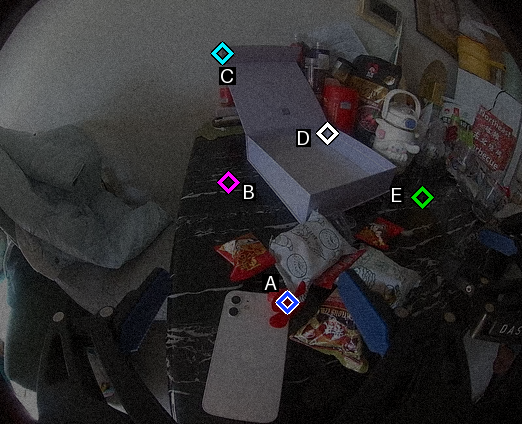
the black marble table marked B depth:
38cm
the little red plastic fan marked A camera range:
17cm
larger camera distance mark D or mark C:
Mark D
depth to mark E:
33cm
